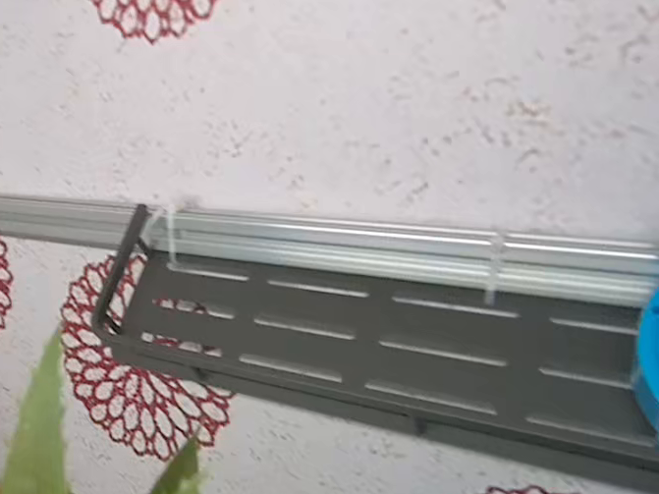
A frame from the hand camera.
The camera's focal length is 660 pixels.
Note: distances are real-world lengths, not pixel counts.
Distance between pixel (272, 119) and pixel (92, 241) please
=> Approx. 18.7 cm
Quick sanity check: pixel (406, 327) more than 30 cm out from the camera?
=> Yes
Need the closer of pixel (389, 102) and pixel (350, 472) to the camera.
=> Pixel (389, 102)
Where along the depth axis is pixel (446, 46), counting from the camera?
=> Approx. 48.8 cm
